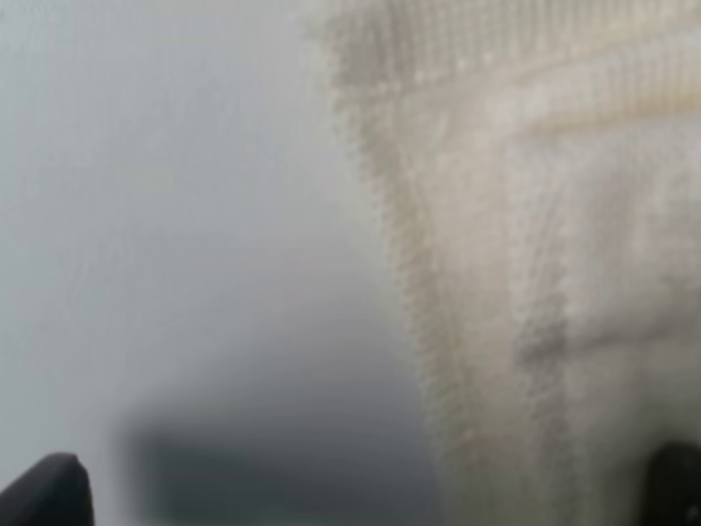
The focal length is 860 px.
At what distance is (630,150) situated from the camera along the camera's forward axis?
4.08 inches

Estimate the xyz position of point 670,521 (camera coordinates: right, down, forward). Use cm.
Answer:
(3.9, 3.1, 10.7)

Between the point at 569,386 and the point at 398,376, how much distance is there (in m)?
0.02

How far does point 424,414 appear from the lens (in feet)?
0.40

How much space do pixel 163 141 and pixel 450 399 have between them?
0.05 meters

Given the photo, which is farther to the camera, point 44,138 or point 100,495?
point 100,495

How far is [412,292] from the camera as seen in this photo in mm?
115

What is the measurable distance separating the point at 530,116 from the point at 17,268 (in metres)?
0.07

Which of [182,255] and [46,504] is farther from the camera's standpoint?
[182,255]

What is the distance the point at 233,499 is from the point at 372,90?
2.59 inches

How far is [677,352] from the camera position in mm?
114

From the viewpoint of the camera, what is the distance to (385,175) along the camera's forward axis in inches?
4.28

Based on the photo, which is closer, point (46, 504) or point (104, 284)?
point (46, 504)

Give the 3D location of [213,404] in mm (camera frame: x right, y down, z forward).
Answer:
(-20, 20, 124)

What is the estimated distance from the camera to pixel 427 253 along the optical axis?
0.11m

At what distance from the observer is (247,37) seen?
0.339 ft

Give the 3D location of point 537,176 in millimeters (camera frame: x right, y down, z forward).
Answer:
(23, -10, 105)

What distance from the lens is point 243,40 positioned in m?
0.10

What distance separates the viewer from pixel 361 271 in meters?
0.11

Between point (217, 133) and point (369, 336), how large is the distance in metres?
0.03
